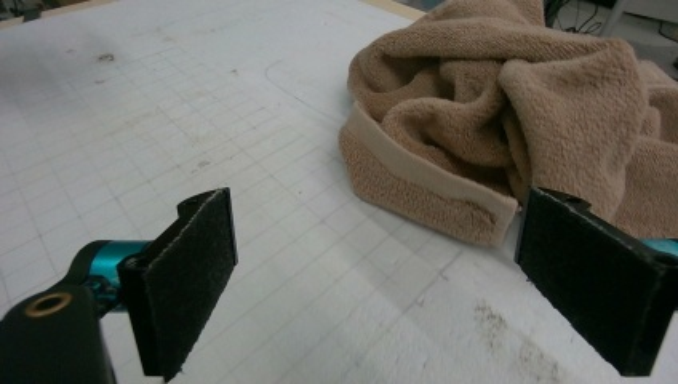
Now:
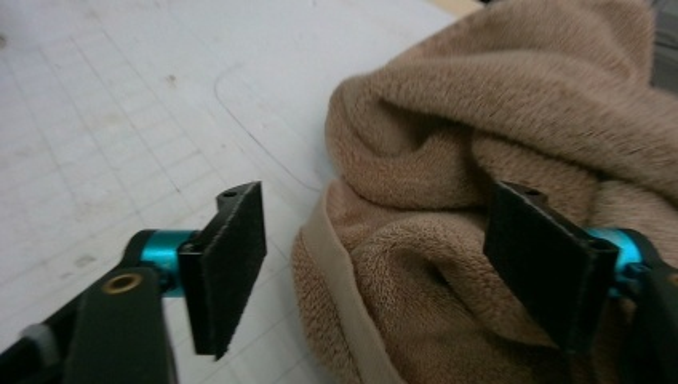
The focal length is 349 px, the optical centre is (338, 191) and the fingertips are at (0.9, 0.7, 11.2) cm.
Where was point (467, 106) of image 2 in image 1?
[433, 42]
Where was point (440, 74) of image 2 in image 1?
[417, 30]
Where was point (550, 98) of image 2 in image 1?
[475, 30]
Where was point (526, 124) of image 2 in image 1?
[465, 43]
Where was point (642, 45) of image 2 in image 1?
[536, 15]
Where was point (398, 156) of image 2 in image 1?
[397, 89]
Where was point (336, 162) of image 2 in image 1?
[357, 97]
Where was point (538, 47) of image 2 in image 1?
[472, 16]
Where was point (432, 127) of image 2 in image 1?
[415, 71]
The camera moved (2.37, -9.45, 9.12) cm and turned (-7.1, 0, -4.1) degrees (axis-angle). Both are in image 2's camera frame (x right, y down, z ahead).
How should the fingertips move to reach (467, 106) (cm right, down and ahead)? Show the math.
Match in image 1: (433, 42)
Lens distortion: small
Without the rotation = (433, 42) rotated by (7.1, 0, 4.1) degrees = (452, -4)
Disparity in y = -4 - 106 = -110 px
Pixels from centre = -4 - 191 = -195 px
Depth = (focal length · move down - pixels from centre · move ahead) / disparity = (349 · (-9.45) - (-195) · 9.12) / (-110) = (-3298.05 - (-1778.4)) / (-110) = -1519.65 / (-110) = 13.8 cm
Right of the camera = (x - centre x) · depth / focal length = (467 - 338) · 13.8 / 349 = 5.1 cm
Down from the camera = (y - centre y) · depth / focal length = (106 - 191) · 13.8 / 349 = -3.4 cm
Offset = (right, down, depth) - fingertips = (5.1, -3.4, 13.8) - (0.9, 0.7, 11.2) = (4.2, -4.1, 2.6) cm
Between the fingers? no
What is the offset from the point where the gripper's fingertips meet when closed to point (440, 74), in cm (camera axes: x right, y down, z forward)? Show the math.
Match in image 1: (417, 30)
Lens distortion: small
Without the rotation = (417, 30) rotated by (7.1, 0, 4.1) degrees = (436, -19)
Disparity in y = -19 - 74 = -93 px
Pixels from centre = -19 - 191 = -210 px
Depth = (focal length · move down - pixels from centre · move ahead) / disparity = (349 · (-9.45) - (-210) · 9.12) / (-93) = (-3298.05 - (-1915.2)) / (-93) = -1382.85 / (-93) = 14.9 cm
Right of the camera = (x - centre x) · depth / focal length = (440 - 338) · 14.9 / 349 = 4.4 cm
Down from the camera = (y - centre y) · depth / focal length = (74 - 191) · 14.9 / 349 = -5.0 cm
Offset = (right, down, depth) - fingertips = (4.4, -5.0, 14.9) - (0.9, 0.7, 11.2) = (3.5, -5.7, 3.7) cm
Between the fingers? no
